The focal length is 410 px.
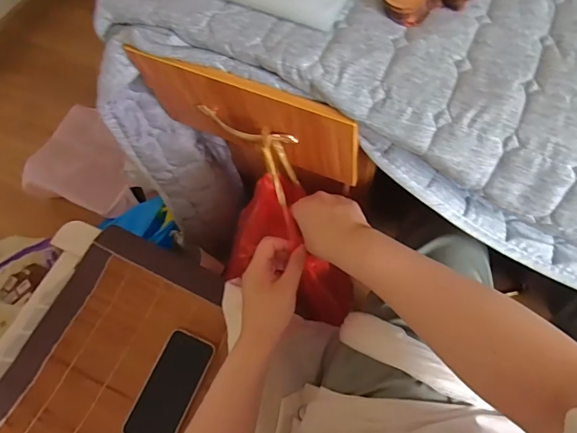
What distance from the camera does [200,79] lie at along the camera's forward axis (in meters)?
0.469

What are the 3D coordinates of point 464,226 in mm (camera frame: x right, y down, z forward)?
(208, 10, 466)

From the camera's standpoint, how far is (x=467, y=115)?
1.159 feet

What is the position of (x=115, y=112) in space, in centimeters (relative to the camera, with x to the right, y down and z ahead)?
(-23.7, -14.7, 58.0)

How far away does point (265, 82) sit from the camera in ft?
1.411

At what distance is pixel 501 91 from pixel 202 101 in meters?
0.349

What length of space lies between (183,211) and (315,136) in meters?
0.345

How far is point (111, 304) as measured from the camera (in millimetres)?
676

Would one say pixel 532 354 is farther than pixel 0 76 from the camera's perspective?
No

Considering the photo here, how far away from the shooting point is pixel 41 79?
4.753ft

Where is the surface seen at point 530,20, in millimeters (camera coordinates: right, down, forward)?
(249, -201, 376)

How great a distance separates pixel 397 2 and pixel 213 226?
529 mm

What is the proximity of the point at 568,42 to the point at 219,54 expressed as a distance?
0.357 metres

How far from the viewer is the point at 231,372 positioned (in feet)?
1.539

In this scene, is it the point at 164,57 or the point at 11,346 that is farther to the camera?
the point at 11,346

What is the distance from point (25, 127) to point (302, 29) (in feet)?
4.542

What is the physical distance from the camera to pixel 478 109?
1.145ft

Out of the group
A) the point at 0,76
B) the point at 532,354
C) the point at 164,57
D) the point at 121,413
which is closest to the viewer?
the point at 532,354

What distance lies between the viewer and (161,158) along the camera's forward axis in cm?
65.1

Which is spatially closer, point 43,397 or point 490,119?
point 490,119

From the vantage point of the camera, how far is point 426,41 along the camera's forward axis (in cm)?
37.7

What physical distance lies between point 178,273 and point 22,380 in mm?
269

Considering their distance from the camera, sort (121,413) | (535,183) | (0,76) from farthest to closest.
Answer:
(0,76) > (121,413) > (535,183)
